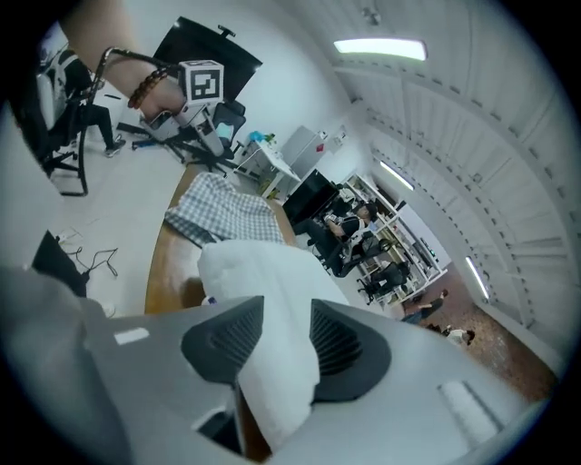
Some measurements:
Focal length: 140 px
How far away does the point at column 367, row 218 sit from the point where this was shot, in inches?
~64.5 inches
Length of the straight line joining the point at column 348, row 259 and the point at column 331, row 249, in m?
~0.235 metres
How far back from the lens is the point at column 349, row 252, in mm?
~1559 millimetres
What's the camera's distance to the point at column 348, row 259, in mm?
~1579 millimetres
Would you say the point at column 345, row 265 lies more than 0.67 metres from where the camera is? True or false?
true
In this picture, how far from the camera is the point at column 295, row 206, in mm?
~2147 millimetres
